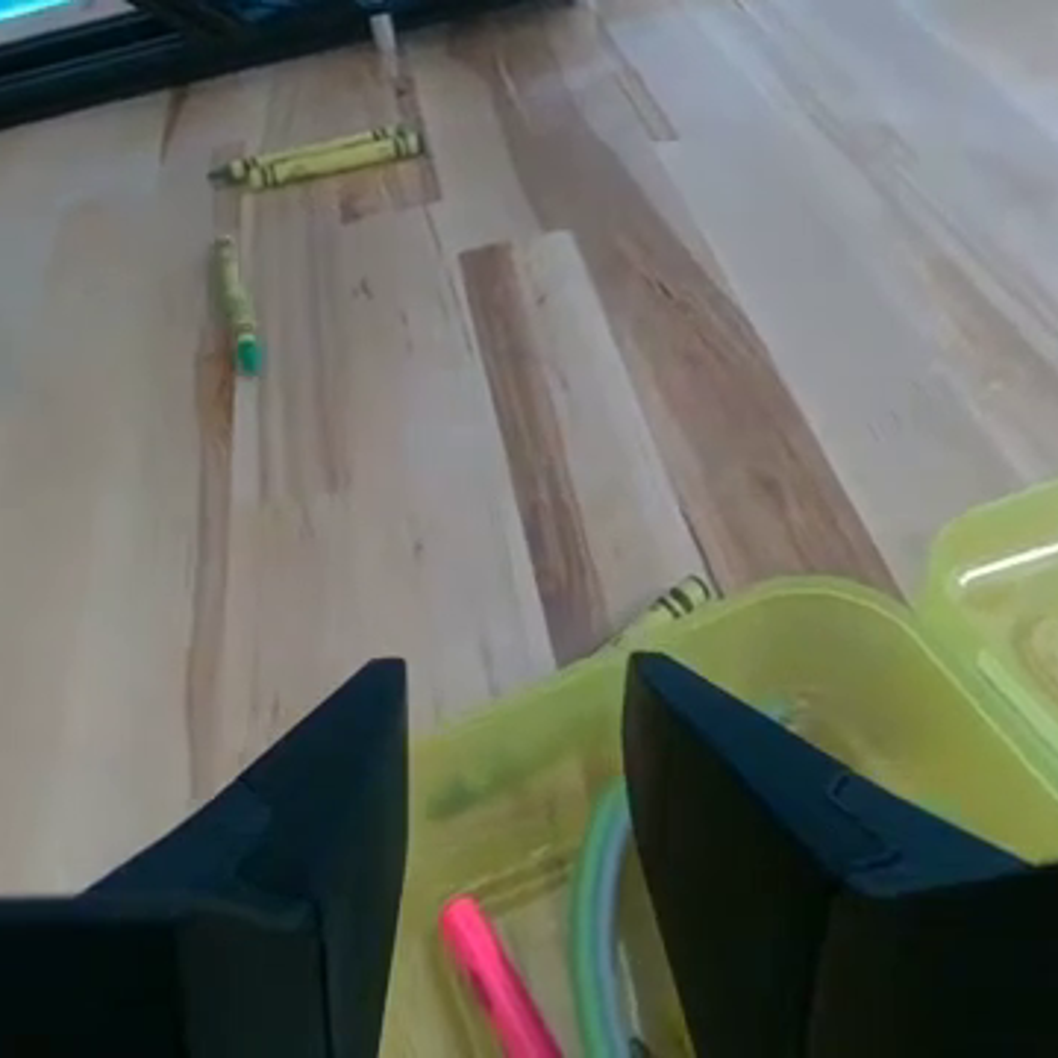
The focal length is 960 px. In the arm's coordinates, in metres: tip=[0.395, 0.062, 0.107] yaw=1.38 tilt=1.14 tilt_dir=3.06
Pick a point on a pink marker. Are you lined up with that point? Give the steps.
Pink marker: at (471, 938)
Where the gripper would land if lowered vertically: (599, 998)
Gap right in the image ≈ -0.024 m
Gap up in the image ≈ 0.012 m
Image right, in the arm's axes = (cos(yaw), sin(yaw)) = (cos(1.38), sin(1.38)) = (0.190, 0.982)
Image up, in the arm's axes = (-sin(yaw), cos(yaw)) = (-0.982, 0.190)
Move = gap right * image right + gap up * image up = -0.024 * (0.190, 0.982) + 0.012 * (-0.982, 0.190) = (-0.016, -0.021) m
Target = tip + move = (0.395, 0.062) + (-0.016, -0.021) = (0.379, 0.041) m
Distance to move = sqrt((-0.016)^2 + (-0.021)^2) = 0.026 m
Lined up (within 0.02 m)? 0.026 >= 0.02, so no
